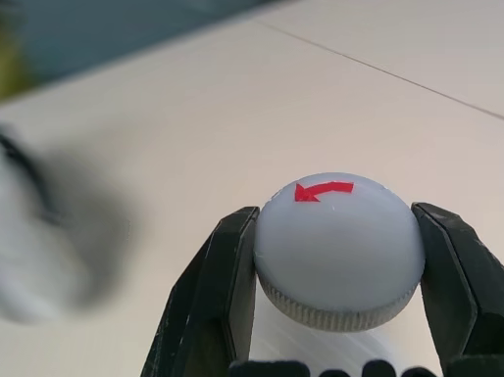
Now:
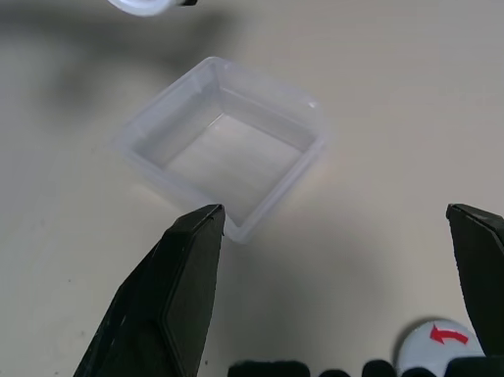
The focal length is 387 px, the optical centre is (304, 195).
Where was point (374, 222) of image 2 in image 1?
out of view
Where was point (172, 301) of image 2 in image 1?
on the gripper
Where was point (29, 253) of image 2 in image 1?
out of view
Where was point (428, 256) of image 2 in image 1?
out of view
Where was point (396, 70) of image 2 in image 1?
hidden
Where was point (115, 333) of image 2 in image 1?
on the gripper
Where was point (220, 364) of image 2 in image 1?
out of view
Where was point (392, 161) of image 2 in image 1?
out of view
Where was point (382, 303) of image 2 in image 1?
out of view
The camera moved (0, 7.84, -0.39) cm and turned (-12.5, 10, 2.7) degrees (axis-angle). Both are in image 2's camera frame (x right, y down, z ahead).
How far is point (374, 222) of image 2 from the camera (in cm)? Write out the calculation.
In image 1: out of view, so can't triangulate
Depth by eye ~ 24.4 cm
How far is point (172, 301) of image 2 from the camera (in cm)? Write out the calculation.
In image 1: it moves with the camera, so can't triangulate
Depth by eye ~ 8.0 cm
